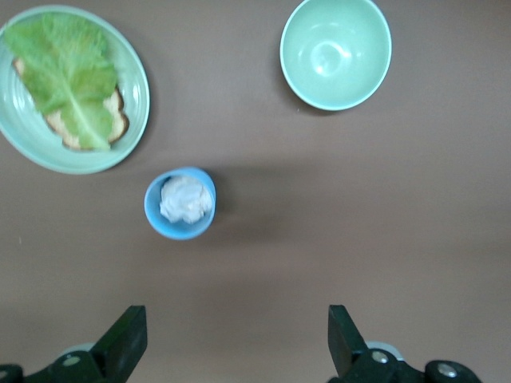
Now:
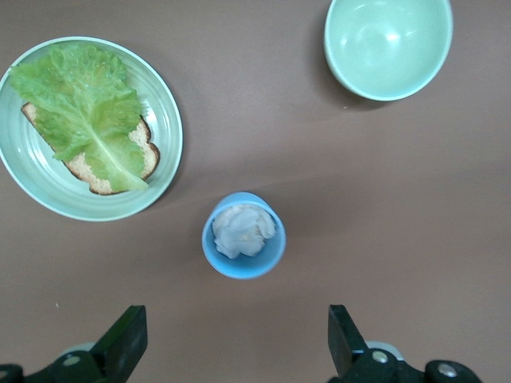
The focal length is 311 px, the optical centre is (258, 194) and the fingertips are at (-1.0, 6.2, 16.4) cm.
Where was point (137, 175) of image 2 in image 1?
[104, 138]
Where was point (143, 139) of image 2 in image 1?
[115, 107]
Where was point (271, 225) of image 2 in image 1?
[211, 200]
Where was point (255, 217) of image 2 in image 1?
[198, 191]
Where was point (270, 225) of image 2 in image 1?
[210, 200]
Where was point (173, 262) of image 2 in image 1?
[128, 221]
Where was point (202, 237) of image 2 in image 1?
[145, 197]
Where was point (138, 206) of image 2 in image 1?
[101, 164]
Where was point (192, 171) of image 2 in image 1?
[155, 143]
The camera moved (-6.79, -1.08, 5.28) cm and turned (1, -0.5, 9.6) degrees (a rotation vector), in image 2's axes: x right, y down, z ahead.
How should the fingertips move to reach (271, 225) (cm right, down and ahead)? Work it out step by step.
Match in image 1: (211, 200)
Lens distortion: small
Corrected for the turn = (211, 200) rotated by (-1, 0.5, -9.6) degrees = (216, 213)
Parallax in x = 216 - 271 = -55 px
Pixels from centre = 216 - 258 = -42 px
Depth = (focal length × move right - pixels from centre × move ahead) / parallax = (311 × (-6.79) - (-42) × 5.28) / (-55) = (-2111.69 - (-221.76)) / (-55) = -1889.93 / (-55) = 34.4 cm
Right of the camera = (x - centre x) × depth / focal length = (271 - 258) × 34.4 / 311 = 1.4 cm
Down from the camera = (y - centre y) × depth / focal length = (225 - 194) × 34.4 / 311 = 3.4 cm
Offset = (right, down, depth) - fingertips = (1.4, 3.4, 34.4) - (-1.0, 6.2, 16.4) = (2.4, -2.8, 18.0) cm
Between the fingers? no
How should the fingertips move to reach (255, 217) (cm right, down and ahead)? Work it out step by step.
Match in image 1: (198, 191)
Lens distortion: small
Corrected for the turn = (198, 191) rotated by (-1, 0.5, -9.6) degrees = (202, 206)
Parallax in x = 202 - 255 = -53 px
Pixels from centre = 202 - 258 = -56 px
Depth = (focal length × move right - pixels from centre × move ahead) / parallax = (311 × (-6.79) - (-56) × 5.28) / (-53) = (-2111.69 - (-295.68)) / (-53) = -1816.01 / (-53) = 34.3 cm
Right of the camera = (x - centre x) × depth / focal length = (255 - 258) × 34.3 / 311 = -0.3 cm
Down from the camera = (y - centre y) × depth / focal length = (217 - 194) × 34.3 / 311 = 2.5 cm
Offset = (right, down, depth) - fingertips = (-0.3, 2.5, 34.3) - (-1.0, 6.2, 16.4) = (0.7, -3.7, 17.9) cm
Between the fingers? no
